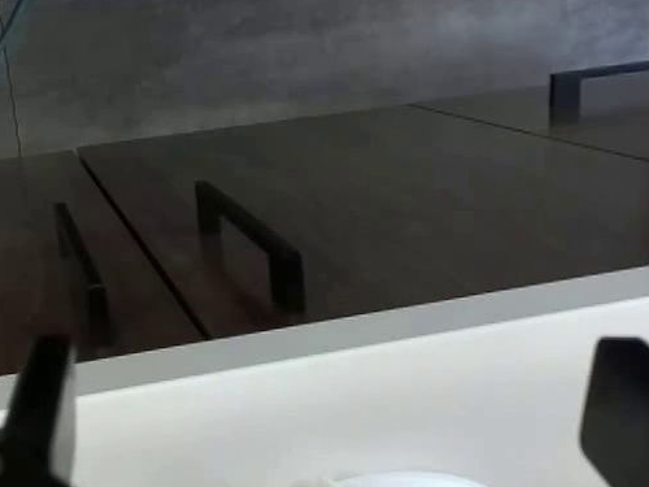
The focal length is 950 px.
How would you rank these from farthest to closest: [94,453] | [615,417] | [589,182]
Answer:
[589,182] > [94,453] > [615,417]

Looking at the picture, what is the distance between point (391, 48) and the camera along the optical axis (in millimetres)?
1389

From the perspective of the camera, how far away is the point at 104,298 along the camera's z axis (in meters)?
0.511

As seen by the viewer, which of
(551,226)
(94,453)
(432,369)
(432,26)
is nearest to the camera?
(94,453)

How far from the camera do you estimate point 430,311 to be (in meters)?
0.467

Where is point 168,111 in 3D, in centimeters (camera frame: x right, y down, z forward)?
(-21.7, -18.4, 131.0)

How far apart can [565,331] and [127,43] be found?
93.5 cm

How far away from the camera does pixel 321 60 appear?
136.1cm

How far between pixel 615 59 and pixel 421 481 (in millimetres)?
1180

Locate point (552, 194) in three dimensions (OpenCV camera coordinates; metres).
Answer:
(0.157, -0.034, 0.716)

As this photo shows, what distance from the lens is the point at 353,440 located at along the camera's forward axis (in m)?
0.441

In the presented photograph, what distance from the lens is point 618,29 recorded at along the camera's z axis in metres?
1.493

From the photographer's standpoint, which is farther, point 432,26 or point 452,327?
point 432,26

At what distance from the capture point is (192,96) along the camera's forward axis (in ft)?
4.317

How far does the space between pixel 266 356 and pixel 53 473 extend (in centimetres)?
31.0

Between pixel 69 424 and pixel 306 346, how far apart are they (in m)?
0.293

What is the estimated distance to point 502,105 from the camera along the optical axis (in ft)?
3.645

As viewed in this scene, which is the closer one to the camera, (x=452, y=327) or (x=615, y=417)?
(x=615, y=417)

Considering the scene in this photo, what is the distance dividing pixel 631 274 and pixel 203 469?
237 mm

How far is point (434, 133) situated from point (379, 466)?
1.917 feet

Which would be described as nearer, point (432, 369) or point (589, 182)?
point (432, 369)

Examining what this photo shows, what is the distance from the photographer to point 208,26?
1296mm

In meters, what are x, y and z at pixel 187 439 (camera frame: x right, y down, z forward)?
(-0.060, 0.086, 0.412)
